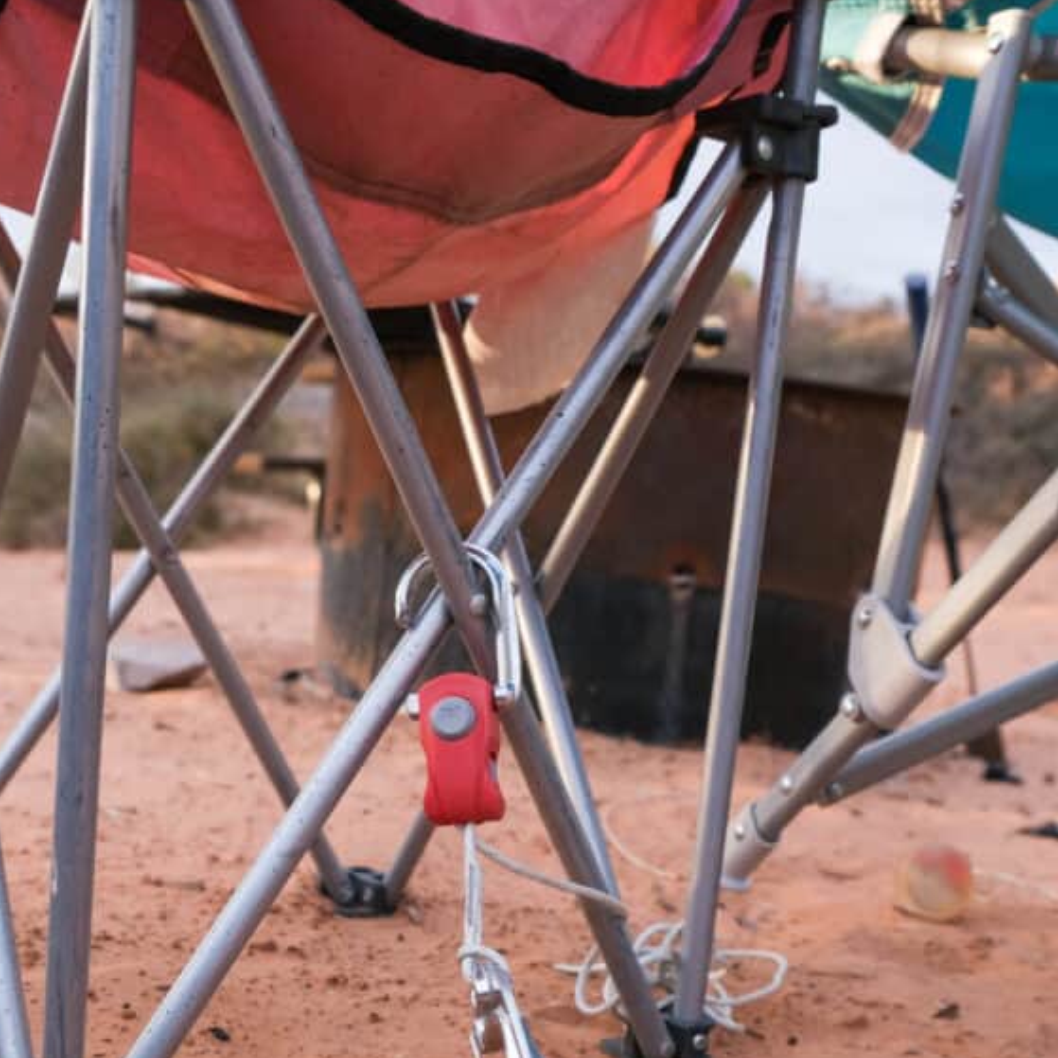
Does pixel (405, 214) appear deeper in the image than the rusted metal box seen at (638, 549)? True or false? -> False.
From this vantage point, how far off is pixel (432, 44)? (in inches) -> Roughly 33.5in.
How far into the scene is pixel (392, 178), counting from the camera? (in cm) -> Roughly 93.3cm.
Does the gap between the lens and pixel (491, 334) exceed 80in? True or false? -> False.
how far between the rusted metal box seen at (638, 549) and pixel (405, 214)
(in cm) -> Roughly 107.5cm.
